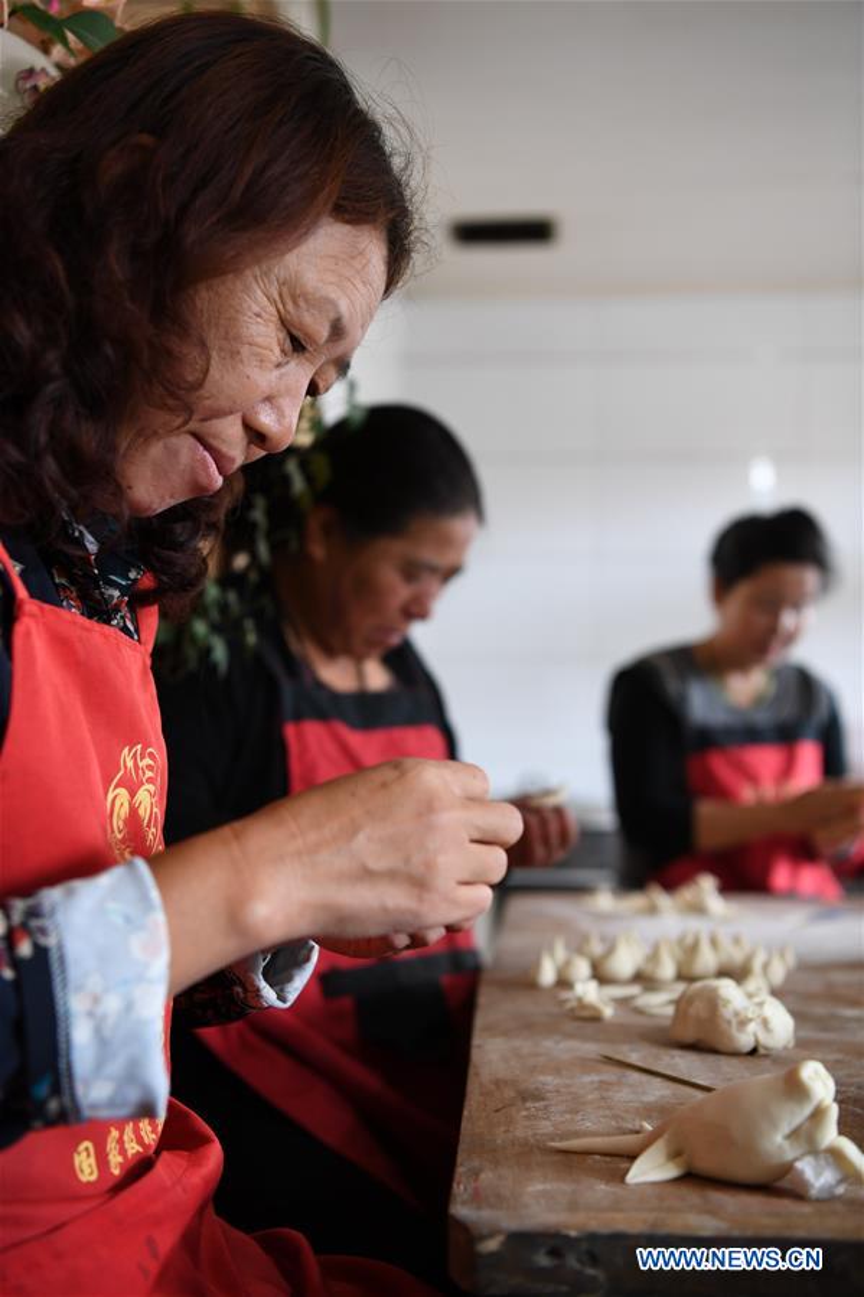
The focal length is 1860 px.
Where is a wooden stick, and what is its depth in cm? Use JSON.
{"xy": [658, 1072], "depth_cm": 127.5}
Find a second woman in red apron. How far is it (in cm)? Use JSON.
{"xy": [299, 740], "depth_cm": 177.2}
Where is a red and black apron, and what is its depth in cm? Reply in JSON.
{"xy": [367, 1010], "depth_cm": 170.7}
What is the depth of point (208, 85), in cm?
107.6
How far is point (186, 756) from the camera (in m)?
1.731
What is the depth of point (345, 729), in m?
1.825
